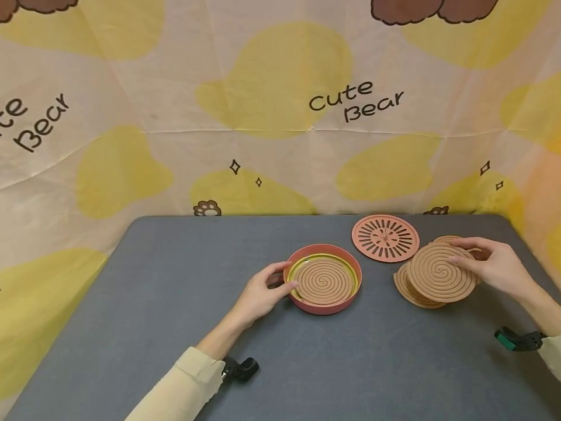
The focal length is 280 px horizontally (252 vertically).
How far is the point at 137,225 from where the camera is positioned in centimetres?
78.5

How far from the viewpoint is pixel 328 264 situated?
606 mm

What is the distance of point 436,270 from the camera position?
1.628 feet

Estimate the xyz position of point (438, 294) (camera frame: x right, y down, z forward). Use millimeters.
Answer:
(291, 173, 482)

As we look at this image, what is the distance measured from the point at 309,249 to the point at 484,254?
0.34m

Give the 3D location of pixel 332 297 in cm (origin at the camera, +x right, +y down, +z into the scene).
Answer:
(10.7, 19.7, 55.5)

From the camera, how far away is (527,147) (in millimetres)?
566

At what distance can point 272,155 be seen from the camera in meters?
0.65

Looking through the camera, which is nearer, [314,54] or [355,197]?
[314,54]

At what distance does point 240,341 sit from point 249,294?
0.371ft

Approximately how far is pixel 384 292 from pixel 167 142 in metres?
0.60

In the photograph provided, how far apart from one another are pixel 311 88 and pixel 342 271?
1.383 ft

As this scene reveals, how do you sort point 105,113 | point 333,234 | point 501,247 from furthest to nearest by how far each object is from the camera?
point 333,234 → point 105,113 → point 501,247

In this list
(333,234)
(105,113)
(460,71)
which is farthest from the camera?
(333,234)

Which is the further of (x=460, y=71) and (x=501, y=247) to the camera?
(x=460, y=71)

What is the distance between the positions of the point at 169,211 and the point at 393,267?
1.971 feet

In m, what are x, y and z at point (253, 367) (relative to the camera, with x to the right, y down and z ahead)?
(-0.044, 0.286, 0.461)

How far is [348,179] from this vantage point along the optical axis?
26.92 inches

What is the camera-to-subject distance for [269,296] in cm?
49.1

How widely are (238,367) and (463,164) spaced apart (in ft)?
2.21

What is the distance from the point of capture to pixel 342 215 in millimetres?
780

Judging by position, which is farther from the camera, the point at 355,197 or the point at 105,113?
the point at 355,197

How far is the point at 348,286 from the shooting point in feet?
1.86
